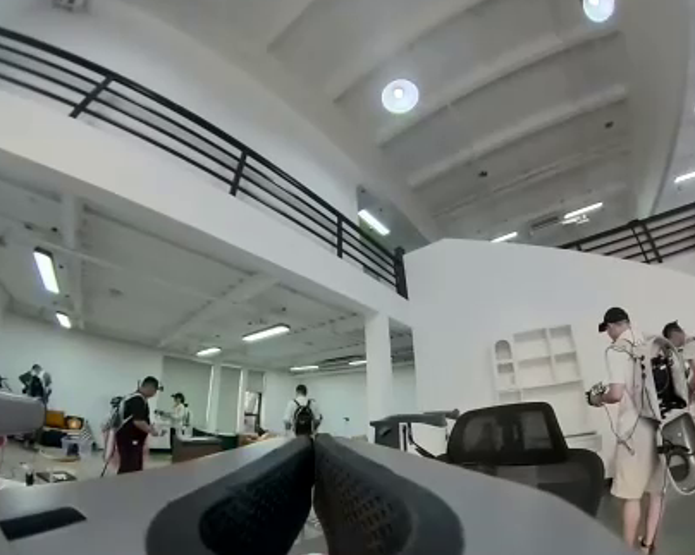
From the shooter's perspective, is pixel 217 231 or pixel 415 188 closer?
pixel 217 231

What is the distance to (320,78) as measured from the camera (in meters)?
4.184

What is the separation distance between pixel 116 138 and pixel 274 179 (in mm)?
1868

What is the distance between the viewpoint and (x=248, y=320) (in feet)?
13.837

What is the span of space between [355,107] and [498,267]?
398.1 centimetres

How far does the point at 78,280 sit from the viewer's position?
2459 mm

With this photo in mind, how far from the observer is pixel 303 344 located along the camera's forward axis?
5.670 m

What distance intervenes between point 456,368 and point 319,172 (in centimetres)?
353.4

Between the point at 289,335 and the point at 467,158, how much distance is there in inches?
223.54

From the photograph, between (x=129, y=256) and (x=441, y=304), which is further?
(x=441, y=304)

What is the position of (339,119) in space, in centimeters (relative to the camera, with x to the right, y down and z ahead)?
(-9.3, -300.0, 459.5)

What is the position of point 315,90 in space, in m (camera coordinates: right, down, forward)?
(-0.501, -3.448, 4.256)

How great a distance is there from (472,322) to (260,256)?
2903 mm

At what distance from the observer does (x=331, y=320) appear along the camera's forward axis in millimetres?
4410

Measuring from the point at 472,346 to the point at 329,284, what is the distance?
213.2 cm

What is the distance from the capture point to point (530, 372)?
8.720 ft

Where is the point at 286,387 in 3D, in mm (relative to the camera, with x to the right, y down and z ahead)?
(-1695, 3112, 6777)

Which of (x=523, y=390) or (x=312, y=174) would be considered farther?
(x=312, y=174)

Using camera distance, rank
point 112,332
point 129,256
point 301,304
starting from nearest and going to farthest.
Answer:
point 129,256 → point 301,304 → point 112,332

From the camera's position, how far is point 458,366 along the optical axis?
130.18 inches

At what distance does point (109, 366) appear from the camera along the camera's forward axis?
442.0 centimetres

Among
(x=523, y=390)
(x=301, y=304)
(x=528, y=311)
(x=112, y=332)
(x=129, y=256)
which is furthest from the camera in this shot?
(x=112, y=332)

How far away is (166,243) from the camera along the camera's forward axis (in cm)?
223.3
